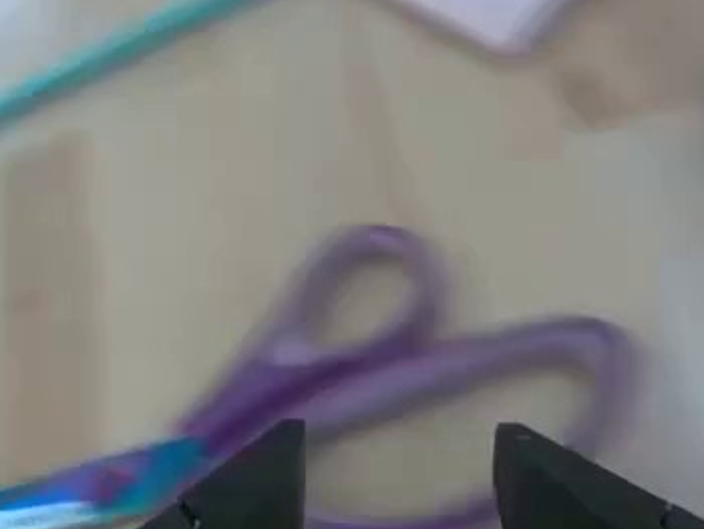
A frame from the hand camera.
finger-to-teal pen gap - 7.0 inches
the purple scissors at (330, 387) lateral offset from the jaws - left 0.5 inches
